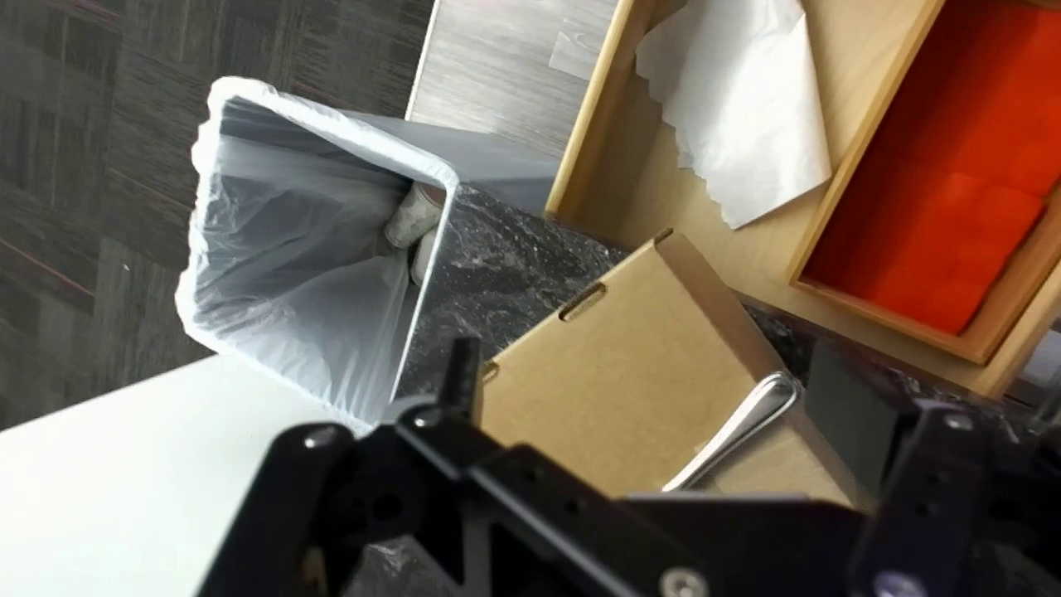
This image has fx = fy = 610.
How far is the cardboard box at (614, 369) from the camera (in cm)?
37.9
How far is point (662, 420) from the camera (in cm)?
37.9
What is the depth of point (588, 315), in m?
0.381
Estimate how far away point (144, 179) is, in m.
1.833
